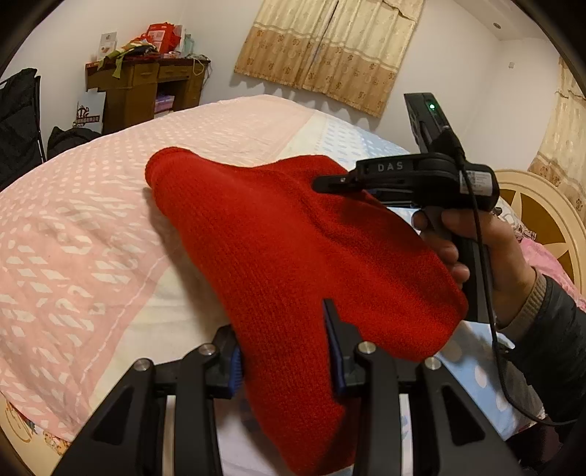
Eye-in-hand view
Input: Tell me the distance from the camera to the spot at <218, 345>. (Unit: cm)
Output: about 8.1 centimetres
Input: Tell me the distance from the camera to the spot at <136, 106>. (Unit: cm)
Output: about 104.3 centimetres
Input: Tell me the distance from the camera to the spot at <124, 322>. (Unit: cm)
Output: about 10.3 centimetres
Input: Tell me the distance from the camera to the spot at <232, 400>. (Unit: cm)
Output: about 9.6 centimetres
